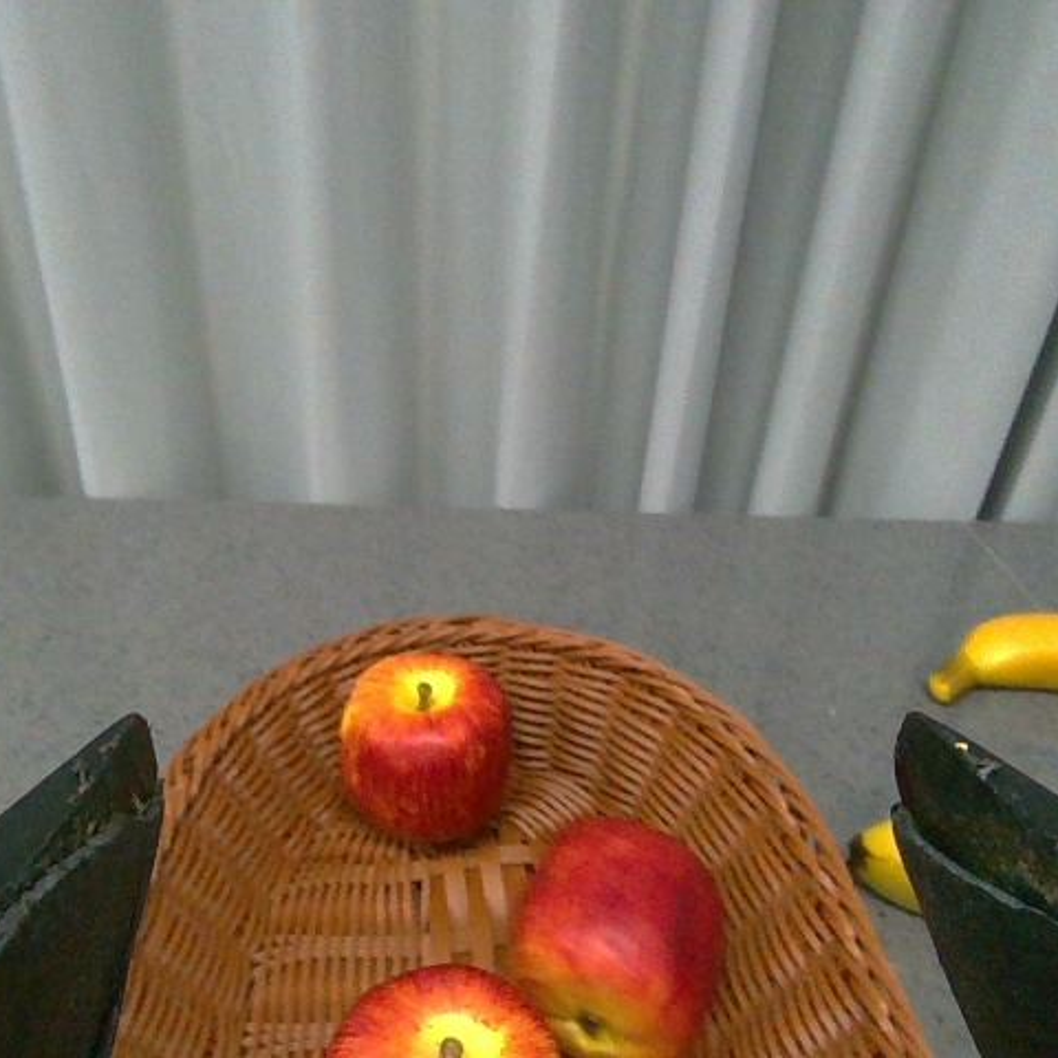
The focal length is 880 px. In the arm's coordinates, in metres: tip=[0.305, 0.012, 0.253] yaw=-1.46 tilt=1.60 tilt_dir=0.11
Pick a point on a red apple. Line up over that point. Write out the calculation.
Red apple: pixel (452, 1008)
Spot straight below the gripper: below the picture
Gap right in the picture ≈ 0.000 m
Gap up in the picture ≈ 0.072 m
Picture right, in the arm's axes = (cos(yaw), sin(yaw)) = (cos(-1.46), sin(-1.46)) = (0.111, -0.994)
Picture up, in the arm's axes = (-sin(yaw), cos(yaw)) = (0.994, 0.111)
Move = gap right × picture right + gap up × picture up = 0.000 × (0.111, -0.994) + 0.072 × (0.994, 0.111) = (0.072, 0.008) m
Target = tip + move = (0.305, 0.012) + (0.072, 0.008) = (0.377, 0.020) m
Length of the move = √(0.072² + 0.008²) = 0.072 m
Lined up before moving (within 0.02 m)? 0.072 ≥ 0.02, so no
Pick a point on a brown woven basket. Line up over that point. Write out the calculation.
Brown woven basket: pixel (285, 904)
Spot straight below the gripper: below the picture
Gap right in the picture ≈ -0.061 m
Gap up in the picture ≈ 0.153 m
Picture right, in the arm's axes = (cos(yaw), sin(yaw)) = (cos(-1.46), sin(-1.46)) = (0.111, -0.994)
Picture up, in the arm's axes = (-sin(yaw), cos(yaw)) = (0.994, 0.111)
Move = gap right × picture right + gap up × picture up = -0.061 × (0.111, -0.994) + 0.153 × (0.994, 0.111) = (0.145, 0.078) m
Target = tip + move = (0.305, 0.012) + (0.145, 0.078) = (0.450, 0.090) m
Length of the move = √(0.145² + 0.078²) = 0.165 m
Lined up before moving (within 0.02 m)? 0.165 ≥ 0.02, so no
